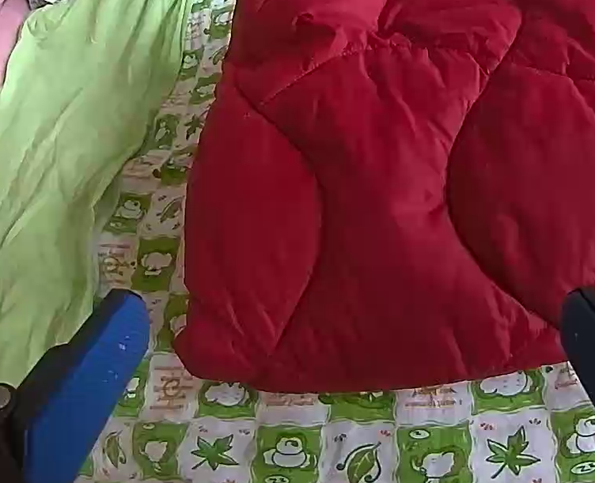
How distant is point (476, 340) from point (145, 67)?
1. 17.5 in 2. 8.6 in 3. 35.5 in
1.
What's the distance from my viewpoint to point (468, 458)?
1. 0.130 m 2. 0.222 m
2.
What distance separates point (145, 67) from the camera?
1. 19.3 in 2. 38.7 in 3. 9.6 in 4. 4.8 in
1.
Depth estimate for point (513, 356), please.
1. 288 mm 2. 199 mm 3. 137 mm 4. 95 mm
2.
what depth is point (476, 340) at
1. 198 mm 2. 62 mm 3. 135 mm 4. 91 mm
1.
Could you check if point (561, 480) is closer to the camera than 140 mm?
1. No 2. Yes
1.
